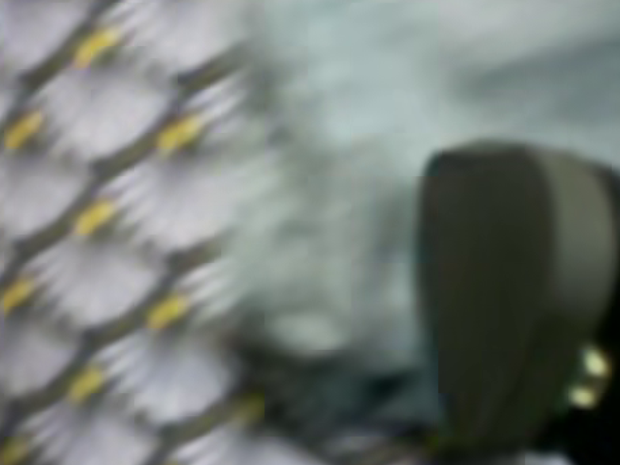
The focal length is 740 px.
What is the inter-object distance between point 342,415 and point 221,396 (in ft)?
0.088

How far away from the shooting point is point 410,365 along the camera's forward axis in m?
0.153

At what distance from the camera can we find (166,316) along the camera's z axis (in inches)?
6.50

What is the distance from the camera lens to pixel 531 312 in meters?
0.074

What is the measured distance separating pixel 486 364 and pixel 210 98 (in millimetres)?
98

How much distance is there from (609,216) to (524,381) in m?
0.018

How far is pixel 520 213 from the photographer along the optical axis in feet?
0.254

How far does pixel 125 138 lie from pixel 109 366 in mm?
53

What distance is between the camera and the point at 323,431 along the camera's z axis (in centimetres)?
16.0

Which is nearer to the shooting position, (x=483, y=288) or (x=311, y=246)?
(x=483, y=288)

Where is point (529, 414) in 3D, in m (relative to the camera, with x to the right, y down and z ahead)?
(0.022, 0.019, 0.079)

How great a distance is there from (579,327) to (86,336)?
0.124 m

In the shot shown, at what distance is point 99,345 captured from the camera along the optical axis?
16.8cm

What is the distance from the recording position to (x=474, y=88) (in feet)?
0.495

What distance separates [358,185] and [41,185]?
0.075 metres

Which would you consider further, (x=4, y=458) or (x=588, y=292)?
(x=4, y=458)

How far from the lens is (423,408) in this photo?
0.510 feet

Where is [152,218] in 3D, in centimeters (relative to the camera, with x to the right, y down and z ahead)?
(-3.6, -0.3, 16.5)

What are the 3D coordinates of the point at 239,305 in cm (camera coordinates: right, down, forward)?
(-1.6, 1.6, 16.2)

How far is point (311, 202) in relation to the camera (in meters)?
0.157

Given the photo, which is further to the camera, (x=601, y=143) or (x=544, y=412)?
(x=601, y=143)
